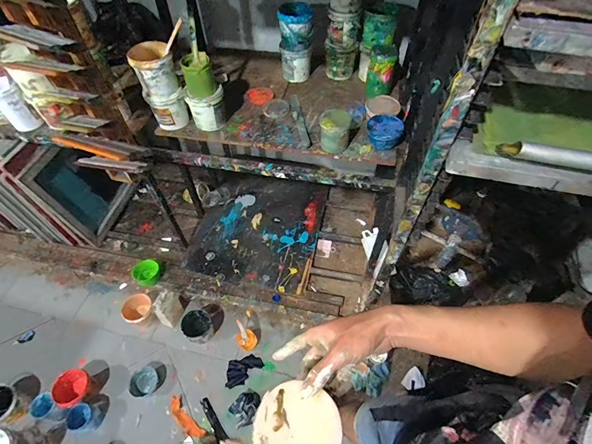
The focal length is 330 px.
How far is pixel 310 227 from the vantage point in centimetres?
171.8

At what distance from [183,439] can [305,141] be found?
1215 mm

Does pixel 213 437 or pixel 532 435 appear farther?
pixel 213 437

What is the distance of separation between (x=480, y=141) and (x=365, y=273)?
0.94 meters

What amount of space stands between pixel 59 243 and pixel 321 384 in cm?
172.7

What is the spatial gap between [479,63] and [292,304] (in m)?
1.17

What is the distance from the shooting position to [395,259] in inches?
34.87

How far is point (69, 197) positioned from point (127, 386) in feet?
2.96

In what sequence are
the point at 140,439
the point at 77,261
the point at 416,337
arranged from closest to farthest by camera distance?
the point at 416,337, the point at 140,439, the point at 77,261

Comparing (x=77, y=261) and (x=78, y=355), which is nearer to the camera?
(x=78, y=355)

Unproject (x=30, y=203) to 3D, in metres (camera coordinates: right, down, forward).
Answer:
(-1.140, -0.080, 1.400)

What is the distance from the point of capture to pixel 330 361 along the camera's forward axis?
0.37m

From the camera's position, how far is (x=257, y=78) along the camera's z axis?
1.36 metres

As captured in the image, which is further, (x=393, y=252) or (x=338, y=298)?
(x=338, y=298)

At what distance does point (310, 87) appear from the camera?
50.75 inches

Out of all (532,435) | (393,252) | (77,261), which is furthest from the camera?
(77,261)

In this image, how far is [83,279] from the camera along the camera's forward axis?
167.7 cm

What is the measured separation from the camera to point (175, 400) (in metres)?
1.31

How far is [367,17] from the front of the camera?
109.9cm

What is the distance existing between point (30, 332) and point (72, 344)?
0.20 metres

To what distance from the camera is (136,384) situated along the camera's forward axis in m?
1.34

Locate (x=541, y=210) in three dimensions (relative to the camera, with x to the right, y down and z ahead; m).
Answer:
(0.934, -0.043, 1.238)

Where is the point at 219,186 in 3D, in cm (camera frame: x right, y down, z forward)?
(-44.6, -20.9, 189.3)
